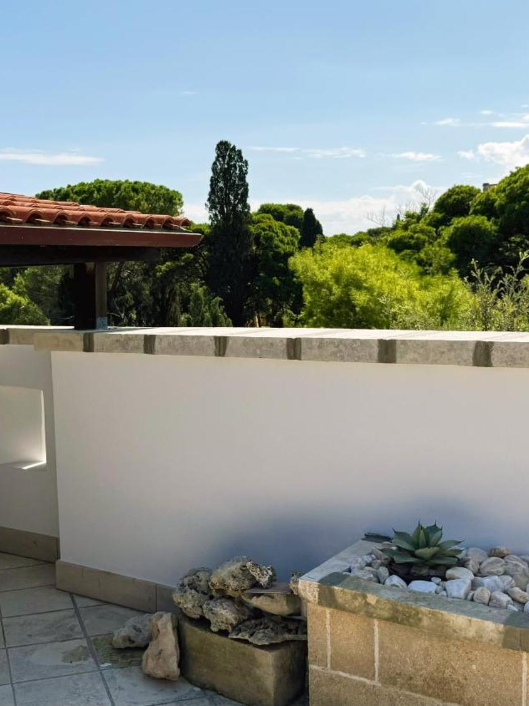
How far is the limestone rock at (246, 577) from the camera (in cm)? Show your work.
Edges: (209, 586), (272, 567)
Real size: about 38.5 cm
Size in pixels = sqrt((272 - 209)^2 + (586 - 567)^2) = 66 px
Focal length: about 810 px
Distance from the camera = focal length * real size / size in pixels = 810 * 38.5 / 66 = 472.5 cm
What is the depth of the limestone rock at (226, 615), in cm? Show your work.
Edges: (202, 613), (251, 613)
Real size: about 28.2 cm
Size in pixels = 251 - 202 = 49 px
Distance from the camera = focal length * real size / size in pixels = 810 * 28.2 / 49 = 466.2 cm
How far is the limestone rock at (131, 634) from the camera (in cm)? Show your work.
Edges: (113, 633), (151, 633)
Real size: about 25.5 cm
Size in pixels = 151 - 113 = 38 px
Distance from the camera = focal length * real size / size in pixels = 810 * 25.5 / 38 = 543.6 cm
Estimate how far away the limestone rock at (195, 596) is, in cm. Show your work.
Edges: (195, 568), (195, 619)
Real size: about 31.7 cm
Size in pixels = 619 - 568 = 51 px
Distance from the camera = focal length * real size / size in pixels = 810 * 31.7 / 51 = 503.5 cm
